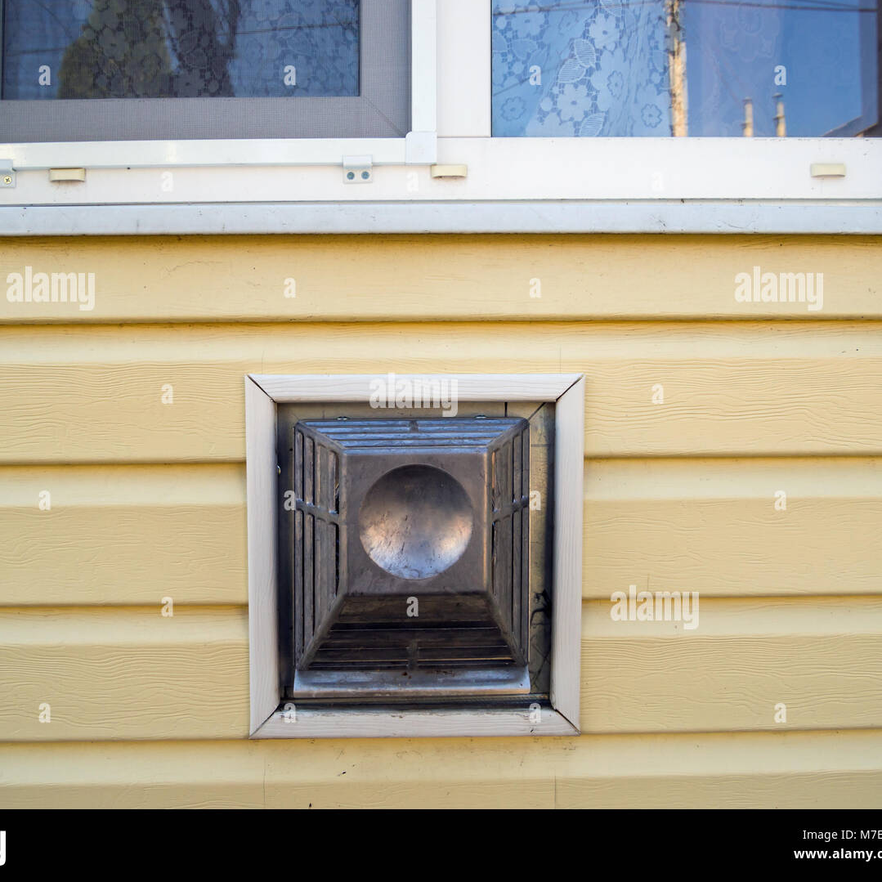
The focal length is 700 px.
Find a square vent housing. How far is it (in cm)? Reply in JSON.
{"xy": [410, 557], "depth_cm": 57.4}
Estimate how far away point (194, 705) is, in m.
0.626
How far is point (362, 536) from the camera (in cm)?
56.7
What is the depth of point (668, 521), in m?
0.628
